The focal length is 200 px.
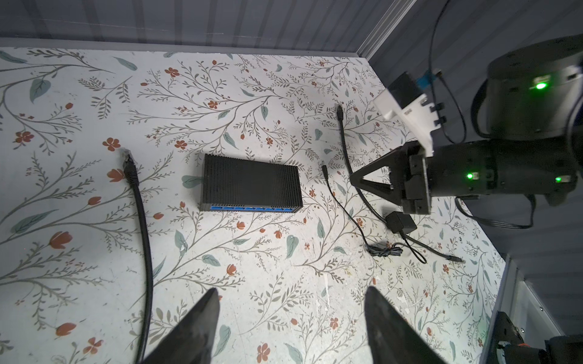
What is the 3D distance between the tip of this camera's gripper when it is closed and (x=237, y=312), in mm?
183

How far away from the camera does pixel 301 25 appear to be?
493 mm

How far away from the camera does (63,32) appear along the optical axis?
0.942ft

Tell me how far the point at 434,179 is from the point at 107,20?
1.616 ft

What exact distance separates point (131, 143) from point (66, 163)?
2.45 inches

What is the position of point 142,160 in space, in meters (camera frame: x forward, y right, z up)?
(0.257, -0.187, 0.024)

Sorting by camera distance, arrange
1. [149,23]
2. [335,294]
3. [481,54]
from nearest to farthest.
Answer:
[335,294] < [149,23] < [481,54]

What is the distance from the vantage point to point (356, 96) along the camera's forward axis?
22.09 inches

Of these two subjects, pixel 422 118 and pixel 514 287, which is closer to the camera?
pixel 422 118

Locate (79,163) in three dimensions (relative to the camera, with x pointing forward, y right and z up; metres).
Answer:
(0.227, -0.236, 0.018)

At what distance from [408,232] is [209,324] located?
1.378 feet

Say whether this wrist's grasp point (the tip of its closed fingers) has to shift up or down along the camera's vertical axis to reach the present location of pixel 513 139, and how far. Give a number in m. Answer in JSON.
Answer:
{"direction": "up", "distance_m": 0.086}

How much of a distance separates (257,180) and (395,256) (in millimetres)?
295

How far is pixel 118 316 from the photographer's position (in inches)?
7.65

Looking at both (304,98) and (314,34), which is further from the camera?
(314,34)

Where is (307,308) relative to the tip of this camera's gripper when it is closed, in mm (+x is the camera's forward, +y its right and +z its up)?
(183, 22, -110)

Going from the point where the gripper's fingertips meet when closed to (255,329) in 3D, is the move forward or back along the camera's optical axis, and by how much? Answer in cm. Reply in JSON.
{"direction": "forward", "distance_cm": 14.6}

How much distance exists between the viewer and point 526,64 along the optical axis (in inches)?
6.51

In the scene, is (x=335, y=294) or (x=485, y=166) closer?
(x=485, y=166)

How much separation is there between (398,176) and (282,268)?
18.6 cm

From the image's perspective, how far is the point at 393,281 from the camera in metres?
0.36

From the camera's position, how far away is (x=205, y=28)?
38.2 cm

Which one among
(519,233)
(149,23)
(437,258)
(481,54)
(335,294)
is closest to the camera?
(335,294)

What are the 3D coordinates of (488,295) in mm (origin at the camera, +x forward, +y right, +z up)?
(471, 454, -247)

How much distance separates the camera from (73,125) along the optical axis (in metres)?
0.24

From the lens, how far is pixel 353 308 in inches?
12.11

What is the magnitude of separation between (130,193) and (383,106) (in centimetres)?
31.4
